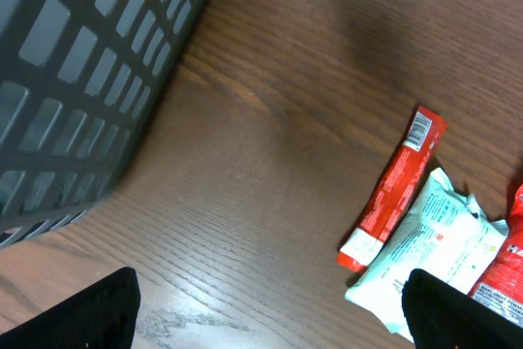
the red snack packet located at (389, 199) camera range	26.8cm.
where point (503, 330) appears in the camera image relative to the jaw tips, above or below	Below.
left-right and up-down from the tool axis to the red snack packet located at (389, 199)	10.4cm to the right / 6.5cm down.
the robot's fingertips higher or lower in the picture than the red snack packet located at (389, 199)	Lower.
